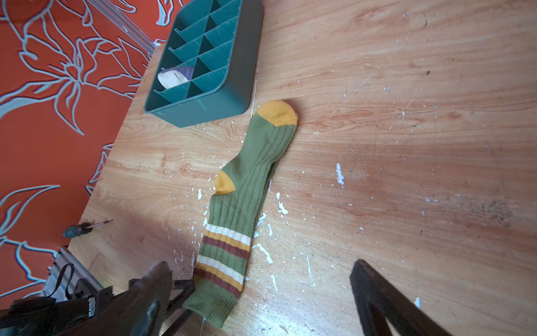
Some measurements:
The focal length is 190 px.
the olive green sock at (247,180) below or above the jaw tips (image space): Above.
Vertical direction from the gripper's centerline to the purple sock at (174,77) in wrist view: Up.
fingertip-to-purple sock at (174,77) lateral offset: Left: 18.4 cm.
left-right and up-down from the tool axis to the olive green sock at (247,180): Left: 2.1 cm, down: 7.6 cm.
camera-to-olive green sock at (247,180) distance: 30.8 cm.
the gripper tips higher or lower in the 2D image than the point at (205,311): Higher.
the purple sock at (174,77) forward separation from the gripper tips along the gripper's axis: 38.0 cm.
